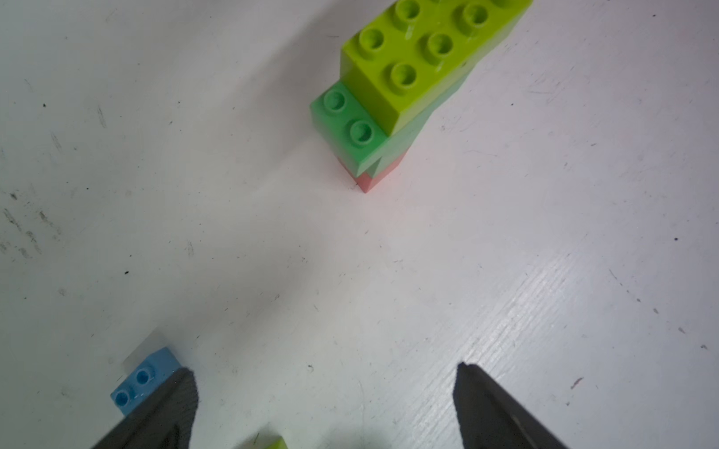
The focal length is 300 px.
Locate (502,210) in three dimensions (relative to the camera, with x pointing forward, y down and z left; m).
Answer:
(0.220, -0.009, -0.099)

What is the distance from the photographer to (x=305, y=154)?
0.213 metres

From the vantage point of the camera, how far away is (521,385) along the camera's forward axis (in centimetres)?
20.8

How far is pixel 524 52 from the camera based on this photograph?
23.6cm

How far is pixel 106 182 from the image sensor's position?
0.654 ft

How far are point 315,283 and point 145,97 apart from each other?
184 millimetres

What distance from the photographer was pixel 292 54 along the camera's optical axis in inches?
8.72

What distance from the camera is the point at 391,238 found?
0.212m

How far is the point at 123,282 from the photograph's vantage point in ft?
0.634

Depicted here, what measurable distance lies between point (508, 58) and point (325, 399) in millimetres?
264

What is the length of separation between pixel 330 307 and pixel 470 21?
164 millimetres

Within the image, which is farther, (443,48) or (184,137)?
(184,137)

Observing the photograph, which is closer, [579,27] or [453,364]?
[453,364]

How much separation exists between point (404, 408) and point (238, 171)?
18.7 cm

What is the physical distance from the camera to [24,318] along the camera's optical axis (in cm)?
18.5

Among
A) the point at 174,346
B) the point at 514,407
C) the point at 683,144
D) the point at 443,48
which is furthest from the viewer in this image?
the point at 683,144

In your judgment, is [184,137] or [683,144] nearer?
[184,137]

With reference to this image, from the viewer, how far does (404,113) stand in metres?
0.106

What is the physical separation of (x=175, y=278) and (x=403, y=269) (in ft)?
0.517

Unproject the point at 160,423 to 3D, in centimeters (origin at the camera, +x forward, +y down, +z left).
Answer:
(7.3, 4.8, 5.1)

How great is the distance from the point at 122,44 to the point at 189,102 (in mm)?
73

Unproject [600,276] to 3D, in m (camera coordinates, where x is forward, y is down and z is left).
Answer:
(0.221, 0.032, -0.161)

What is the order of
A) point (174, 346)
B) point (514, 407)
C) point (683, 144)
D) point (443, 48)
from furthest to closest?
point (683, 144), point (174, 346), point (443, 48), point (514, 407)
